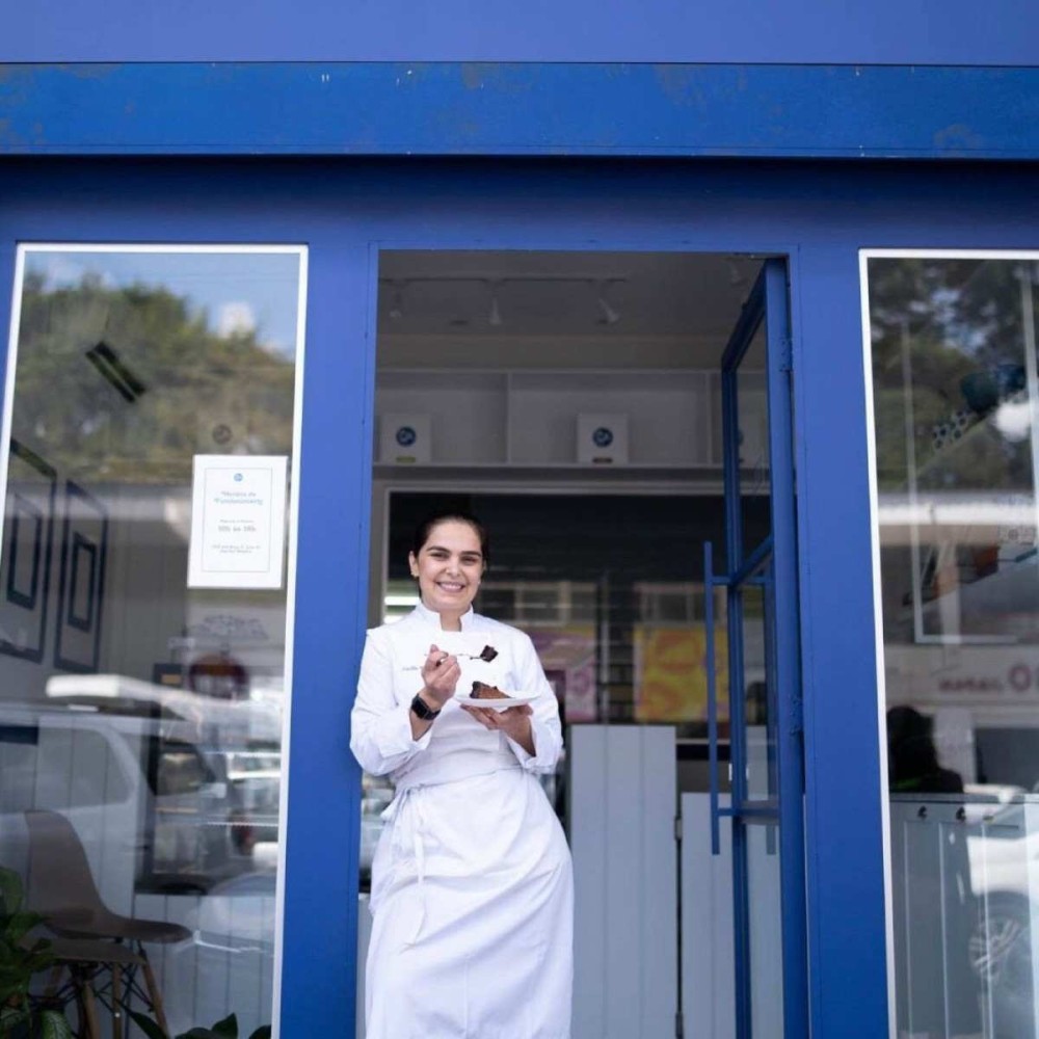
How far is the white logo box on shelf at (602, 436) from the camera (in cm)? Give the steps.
Endpoints: (602, 414), (602, 466)
Actual span ≈ 22.2 cm
Span in the image = 466 - 414 = 52 px
Focal length ≈ 1590 px
Distance from the camera = focal length * actual span / span in the image = 1590 * 22.2 / 52 = 678.8 cm
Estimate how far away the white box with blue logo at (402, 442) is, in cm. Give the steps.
Endpoints: (379, 439), (431, 439)
Actual span ≈ 22.1 cm
Span in the image = 431 - 379 = 52 px
Distance from the camera = focal length * actual span / span in the image = 1590 * 22.1 / 52 = 675.8 cm
